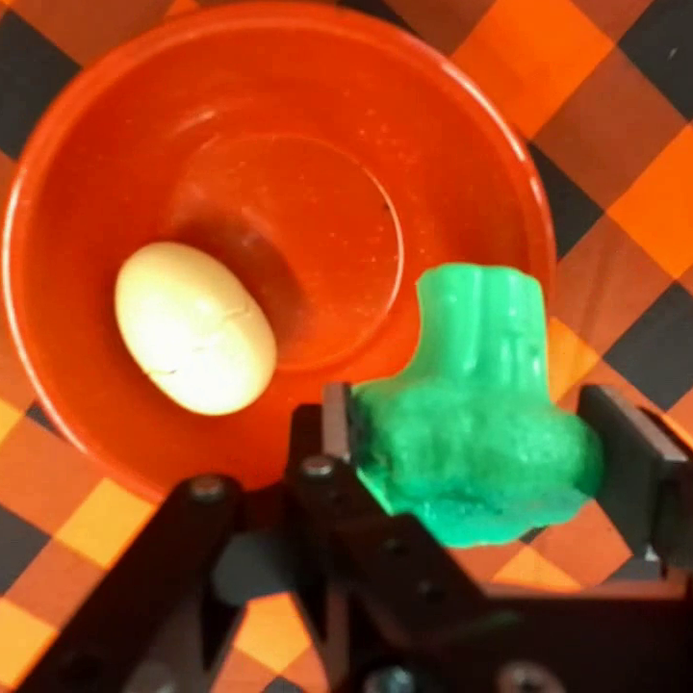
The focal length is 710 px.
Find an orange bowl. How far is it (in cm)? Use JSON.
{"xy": [295, 193], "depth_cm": 25.3}
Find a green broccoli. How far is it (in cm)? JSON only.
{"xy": [478, 415], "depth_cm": 13.6}
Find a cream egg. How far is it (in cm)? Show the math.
Position in the image: (196, 328)
Edge pixels: (134, 253), (252, 403)
Span in pixels = sqrt((252 - 134)^2 + (403 - 253)^2) = 191 px
Real span ≈ 6.4 cm
Distance = focal length * real span / span in pixels = 710 * 6.4 / 191 = 23.8 cm
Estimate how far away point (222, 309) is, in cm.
23.1
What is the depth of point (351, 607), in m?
0.101
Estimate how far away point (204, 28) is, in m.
0.184
